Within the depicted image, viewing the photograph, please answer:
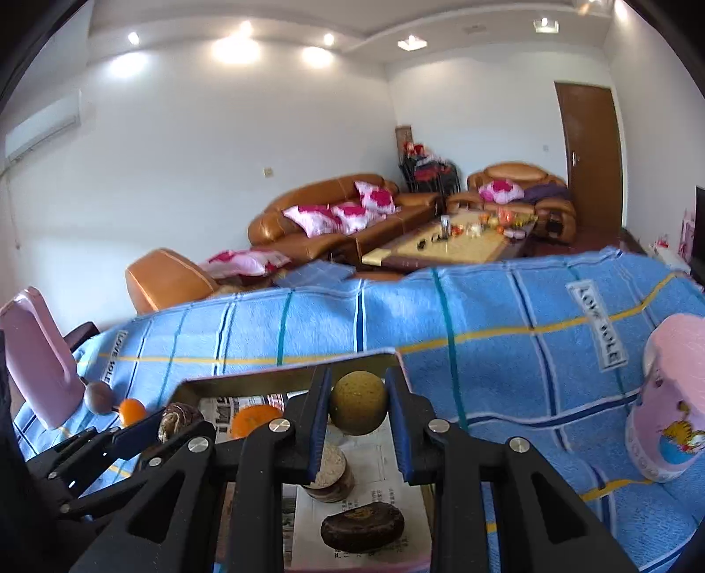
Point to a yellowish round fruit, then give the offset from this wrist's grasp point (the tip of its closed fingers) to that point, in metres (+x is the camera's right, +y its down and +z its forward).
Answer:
[358, 403], offset (0.000, 0.002, -0.030)

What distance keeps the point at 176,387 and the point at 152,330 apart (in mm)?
173

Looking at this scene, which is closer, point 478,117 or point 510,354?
point 510,354

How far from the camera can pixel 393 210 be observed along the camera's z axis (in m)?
2.768

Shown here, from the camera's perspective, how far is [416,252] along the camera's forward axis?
1402 millimetres

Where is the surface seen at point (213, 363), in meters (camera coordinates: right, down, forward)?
(-0.153, 0.064, 0.258)

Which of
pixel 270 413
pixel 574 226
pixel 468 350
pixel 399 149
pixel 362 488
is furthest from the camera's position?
pixel 399 149

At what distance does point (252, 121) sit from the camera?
2084 millimetres

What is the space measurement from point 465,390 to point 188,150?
8.402ft

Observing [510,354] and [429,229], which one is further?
[429,229]

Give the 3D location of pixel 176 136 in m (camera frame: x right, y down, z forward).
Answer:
(-1.525, -1.418, 1.593)

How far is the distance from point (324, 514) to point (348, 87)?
4.069 m

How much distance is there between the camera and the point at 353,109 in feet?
9.700

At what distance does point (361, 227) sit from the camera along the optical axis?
2290mm

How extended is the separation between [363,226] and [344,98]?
2094 mm

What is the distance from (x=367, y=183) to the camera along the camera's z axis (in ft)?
9.570

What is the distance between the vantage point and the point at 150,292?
0.881 meters

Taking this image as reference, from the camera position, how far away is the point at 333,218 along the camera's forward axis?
7.326 ft
